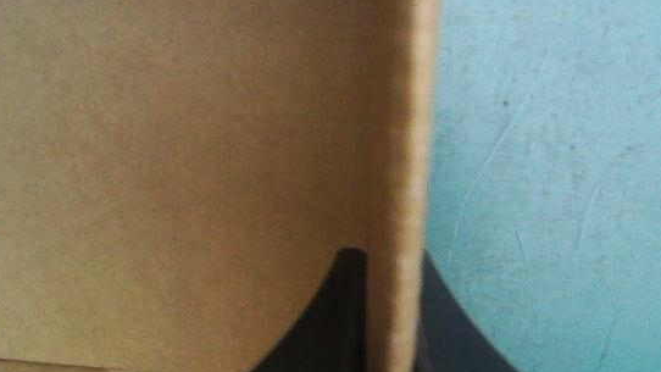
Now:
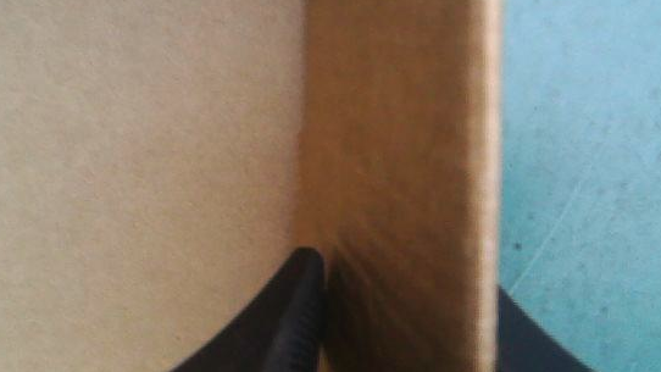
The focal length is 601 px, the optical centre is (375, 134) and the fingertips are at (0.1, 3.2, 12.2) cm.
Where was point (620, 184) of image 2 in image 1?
[577, 53]
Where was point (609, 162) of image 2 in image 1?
[568, 36]
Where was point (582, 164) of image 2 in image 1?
[549, 38]
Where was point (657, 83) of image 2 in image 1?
out of view
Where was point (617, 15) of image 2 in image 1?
out of view
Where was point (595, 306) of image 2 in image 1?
[566, 146]
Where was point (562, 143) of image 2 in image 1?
[535, 23]
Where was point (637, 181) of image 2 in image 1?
[590, 49]
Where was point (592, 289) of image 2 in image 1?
[563, 133]
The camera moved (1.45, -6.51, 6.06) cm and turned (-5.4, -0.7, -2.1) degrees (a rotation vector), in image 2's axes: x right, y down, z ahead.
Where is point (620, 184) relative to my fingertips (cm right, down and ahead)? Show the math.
In image 1: (577, 53)
Lens distortion: small
Without the rotation = (577, 53) rotated by (5.4, 0.7, 2.1) degrees = (593, 2)
Parallax in y = 2 − 184 = -182 px
Pixels from centre = 2 − 134 = -132 px
Depth = (focal length × move down − pixels from centre × move ahead) ÷ parallax = (601 × (-6.51) − (-132) × 6.06) ÷ (-182) = (-3912.51 − (-799.92)) ÷ (-182) = -3112.59 ÷ (-182) = 17.1 cm
Right of the camera = (x − centre x) × depth ÷ focal length = (620 − 375) × 17.1 ÷ 601 = 7.0 cm
Down from the camera = (y − centre y) × depth ÷ focal length = (184 − 134) × 17.1 ÷ 601 = 1.4 cm
Offset = (right, down, depth) − fingertips = (7.0, 1.4, 17.1) − (0.1, 3.2, 12.2) = (6.9, -1.8, 4.9) cm
Between the fingers? no
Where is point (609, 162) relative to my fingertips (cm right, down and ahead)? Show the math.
In image 1: (568, 36)
Lens distortion: small
Without the rotation = (568, 36) rotated by (5.4, 0.7, 2.1) degrees = (585, -16)
Parallax in y = -16 − 162 = -178 px
Pixels from centre = -16 − 134 = -150 px
Depth = (focal length × move down − pixels from centre × move ahead) ÷ parallax = (601 × (-6.51) − (-150) × 6.06) ÷ (-178) = (-3912.51 − (-909)) ÷ (-178) = -3003.51 ÷ (-178) = 16.9 cm
Right of the camera = (x − centre x) × depth ÷ focal length = (609 − 375) × 16.9 ÷ 601 = 6.6 cm
Down from the camera = (y − centre y) × depth ÷ focal length = (162 − 134) × 16.9 ÷ 601 = 0.8 cm
Offset = (right, down, depth) − fingertips = (6.6, 0.8, 16.9) − (0.1, 3.2, 12.2) = (6.5, -2.4, 4.7) cm
Between the fingers? no
